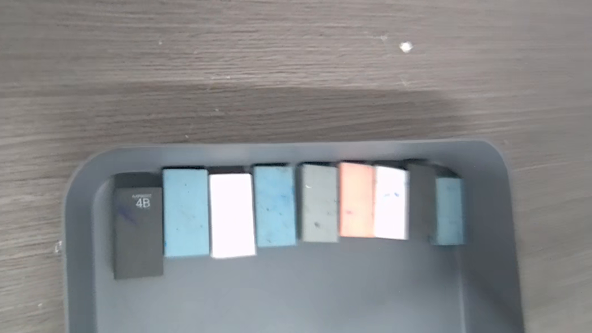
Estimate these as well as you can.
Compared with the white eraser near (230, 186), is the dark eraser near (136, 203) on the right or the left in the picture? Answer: Left.
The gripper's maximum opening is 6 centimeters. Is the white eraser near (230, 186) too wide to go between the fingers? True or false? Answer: False.
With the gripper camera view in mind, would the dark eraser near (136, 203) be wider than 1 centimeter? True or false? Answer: True.
